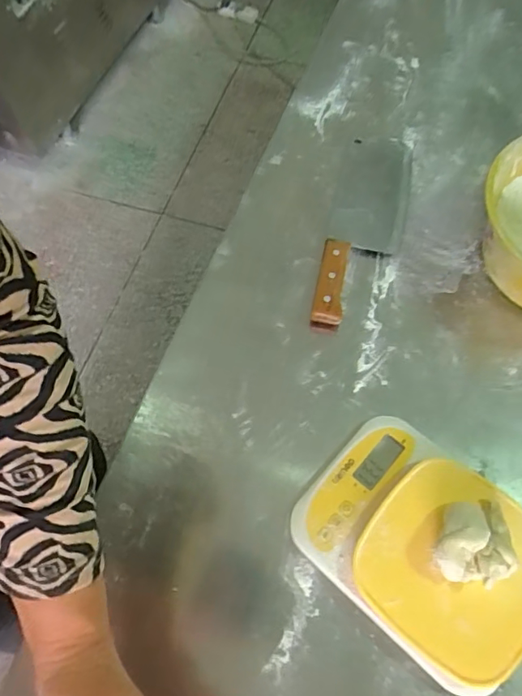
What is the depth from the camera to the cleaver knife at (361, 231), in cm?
58.4
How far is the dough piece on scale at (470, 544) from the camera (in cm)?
40.3
